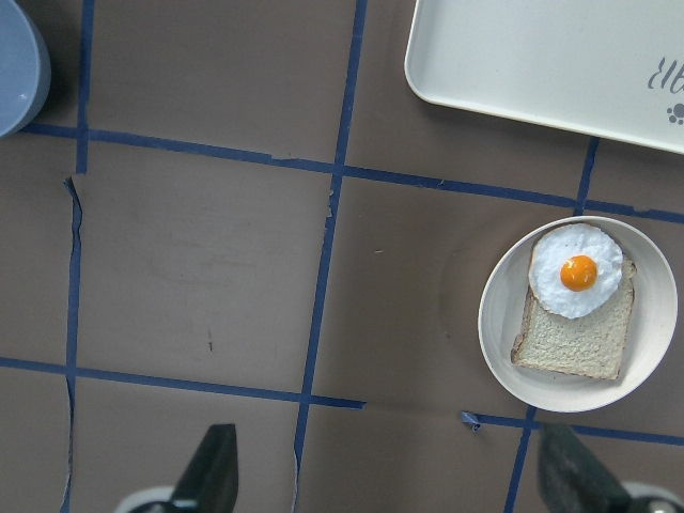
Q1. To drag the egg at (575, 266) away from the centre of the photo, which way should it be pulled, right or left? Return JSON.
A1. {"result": "right"}

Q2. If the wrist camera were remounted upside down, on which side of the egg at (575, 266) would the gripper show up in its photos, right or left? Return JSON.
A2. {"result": "right"}

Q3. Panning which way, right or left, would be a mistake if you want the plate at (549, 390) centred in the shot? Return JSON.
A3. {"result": "left"}

